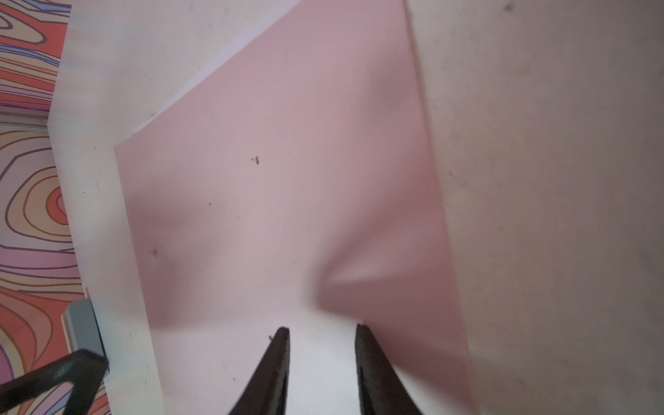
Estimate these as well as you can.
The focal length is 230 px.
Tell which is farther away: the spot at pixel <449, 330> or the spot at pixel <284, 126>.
the spot at pixel <284, 126>
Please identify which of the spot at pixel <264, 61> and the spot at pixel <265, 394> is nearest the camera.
the spot at pixel <265, 394>
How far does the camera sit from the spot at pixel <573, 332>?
62 millimetres
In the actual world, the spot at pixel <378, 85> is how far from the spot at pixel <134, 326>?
393 millimetres
